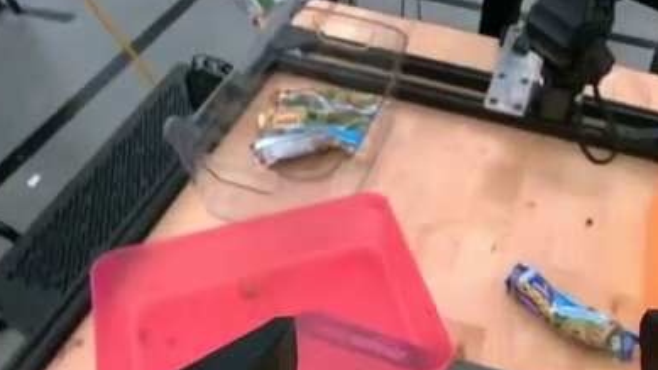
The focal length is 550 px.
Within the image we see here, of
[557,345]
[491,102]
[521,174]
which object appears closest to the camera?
[557,345]

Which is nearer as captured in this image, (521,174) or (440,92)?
(521,174)

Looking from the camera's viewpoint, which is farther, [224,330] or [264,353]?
[224,330]

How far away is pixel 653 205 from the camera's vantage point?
55.7 cm

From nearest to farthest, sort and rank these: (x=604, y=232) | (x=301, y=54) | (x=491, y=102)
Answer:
(x=604, y=232) < (x=491, y=102) < (x=301, y=54)

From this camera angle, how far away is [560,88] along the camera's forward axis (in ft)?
2.02

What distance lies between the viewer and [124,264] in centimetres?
48.2

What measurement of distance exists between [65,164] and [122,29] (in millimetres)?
747

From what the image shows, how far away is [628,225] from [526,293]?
16.5cm

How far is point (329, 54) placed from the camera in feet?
2.43

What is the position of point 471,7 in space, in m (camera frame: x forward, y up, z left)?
(2.365, 0.764, -0.616)

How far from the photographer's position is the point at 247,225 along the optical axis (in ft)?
1.64

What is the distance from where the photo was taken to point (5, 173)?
6.163ft

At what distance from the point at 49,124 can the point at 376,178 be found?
5.687 ft

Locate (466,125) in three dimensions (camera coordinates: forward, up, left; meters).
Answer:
(0.664, 0.073, -0.169)

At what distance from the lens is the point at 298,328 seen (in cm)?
49.5

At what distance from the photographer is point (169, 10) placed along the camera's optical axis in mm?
2476

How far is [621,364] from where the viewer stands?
17.51 inches

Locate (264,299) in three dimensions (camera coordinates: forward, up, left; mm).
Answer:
(517, -108, 58)

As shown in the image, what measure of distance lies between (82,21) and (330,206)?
2.27 m

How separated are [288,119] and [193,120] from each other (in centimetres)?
10.5

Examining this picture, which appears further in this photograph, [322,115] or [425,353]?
[322,115]

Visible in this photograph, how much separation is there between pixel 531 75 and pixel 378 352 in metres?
0.42
